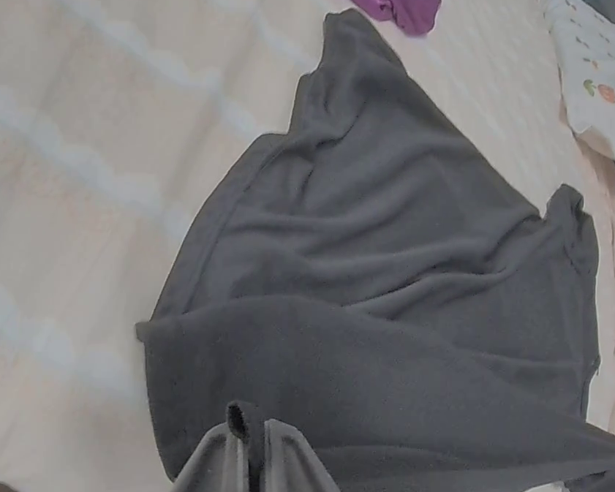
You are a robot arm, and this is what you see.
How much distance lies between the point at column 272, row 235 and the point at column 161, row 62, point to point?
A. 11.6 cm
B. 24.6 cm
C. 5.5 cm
A.
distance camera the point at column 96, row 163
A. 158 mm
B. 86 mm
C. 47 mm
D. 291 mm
A.
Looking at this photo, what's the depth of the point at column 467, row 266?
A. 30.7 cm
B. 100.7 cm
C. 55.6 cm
A.
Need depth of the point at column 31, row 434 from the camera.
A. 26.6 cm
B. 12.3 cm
B.
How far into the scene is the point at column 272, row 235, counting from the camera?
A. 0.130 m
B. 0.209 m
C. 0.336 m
B.
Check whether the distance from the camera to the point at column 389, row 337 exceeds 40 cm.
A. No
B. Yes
A.
